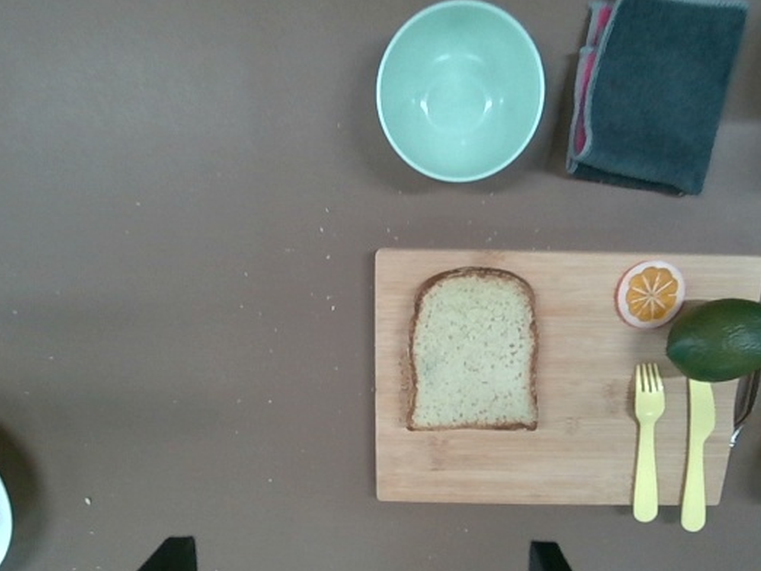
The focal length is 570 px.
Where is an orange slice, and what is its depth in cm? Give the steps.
Position in the image: (652, 287)
Opposite edges: (617, 293), (684, 293)
Size in the image = 684 - 617 = 67 px
Actual size ~ 5.7 cm
Distance from the camera = focal length * actual size / size in the image = 570 * 5.7 / 67 = 48.5 cm
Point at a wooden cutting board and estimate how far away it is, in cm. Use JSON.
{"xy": [578, 459], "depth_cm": 52.5}
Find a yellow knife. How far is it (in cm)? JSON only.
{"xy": [700, 391], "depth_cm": 50.0}
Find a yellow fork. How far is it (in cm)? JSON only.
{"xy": [649, 383], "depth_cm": 49.4}
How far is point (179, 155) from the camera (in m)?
0.467
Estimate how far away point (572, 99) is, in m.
0.450
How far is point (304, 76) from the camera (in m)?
0.449
